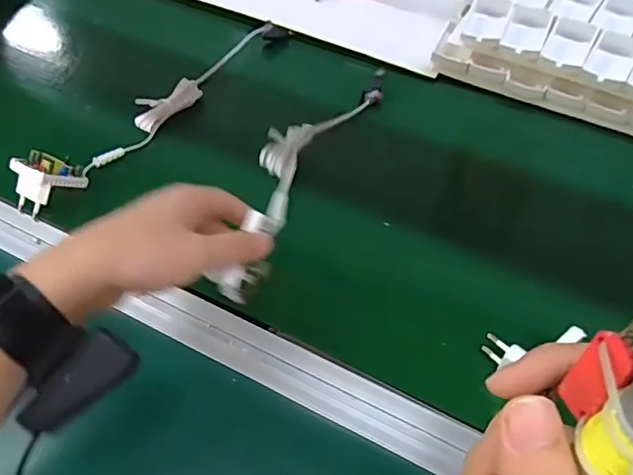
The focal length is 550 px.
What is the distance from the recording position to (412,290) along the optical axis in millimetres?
688

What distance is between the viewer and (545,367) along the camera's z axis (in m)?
0.188

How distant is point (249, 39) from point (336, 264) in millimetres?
276

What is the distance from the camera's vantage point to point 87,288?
0.293 metres

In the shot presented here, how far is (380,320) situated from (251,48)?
0.349 metres

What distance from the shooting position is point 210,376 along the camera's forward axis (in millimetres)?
465

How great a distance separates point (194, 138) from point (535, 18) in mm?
363

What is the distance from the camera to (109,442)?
0.400 metres

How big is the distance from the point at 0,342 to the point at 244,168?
393 mm

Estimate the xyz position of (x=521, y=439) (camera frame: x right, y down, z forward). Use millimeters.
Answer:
(61, 61, 162)

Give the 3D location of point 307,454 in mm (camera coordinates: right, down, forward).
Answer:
(-9, 203, 486)

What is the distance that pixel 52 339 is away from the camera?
0.298 meters

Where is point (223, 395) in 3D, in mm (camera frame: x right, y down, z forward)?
(-84, 143, 470)

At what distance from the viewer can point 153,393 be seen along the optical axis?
0.434 metres

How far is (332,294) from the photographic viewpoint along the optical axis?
2.308 ft

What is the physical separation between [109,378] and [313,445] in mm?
251

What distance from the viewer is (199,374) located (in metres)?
0.460
